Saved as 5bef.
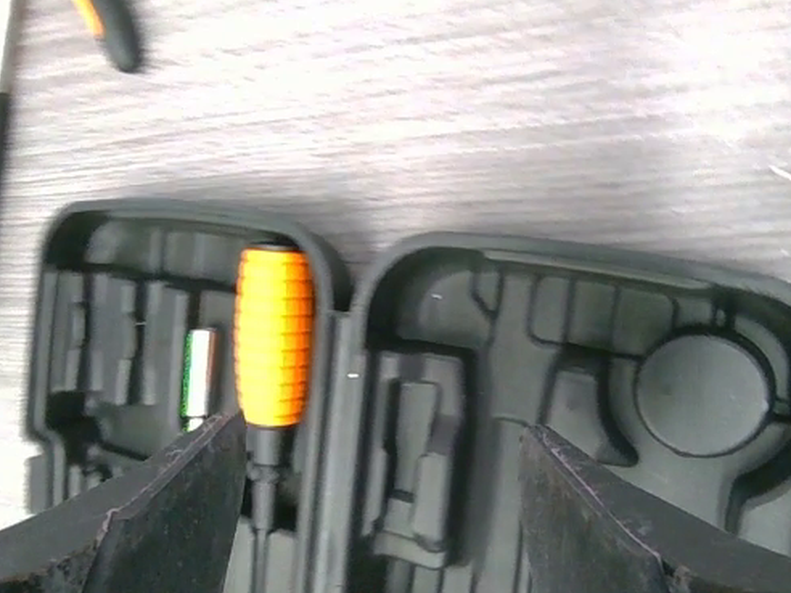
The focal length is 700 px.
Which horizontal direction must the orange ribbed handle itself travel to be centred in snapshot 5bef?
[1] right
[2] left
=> [1] right
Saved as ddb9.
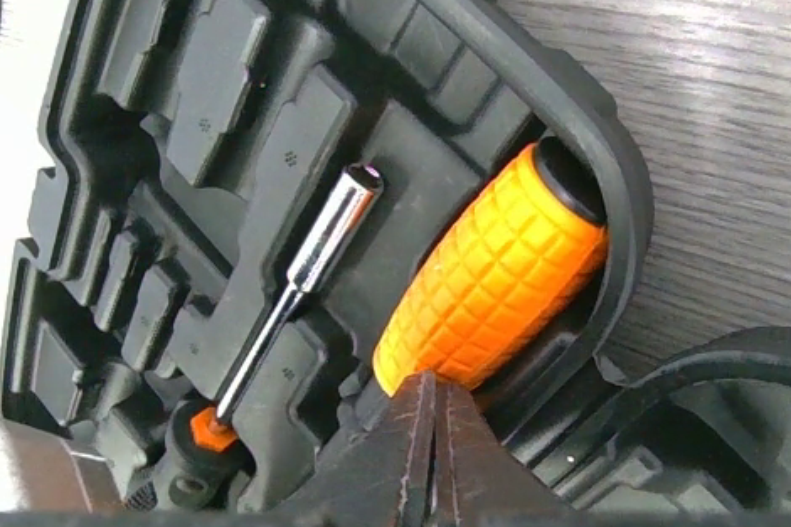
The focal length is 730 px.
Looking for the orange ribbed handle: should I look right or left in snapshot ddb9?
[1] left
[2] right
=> [2] right
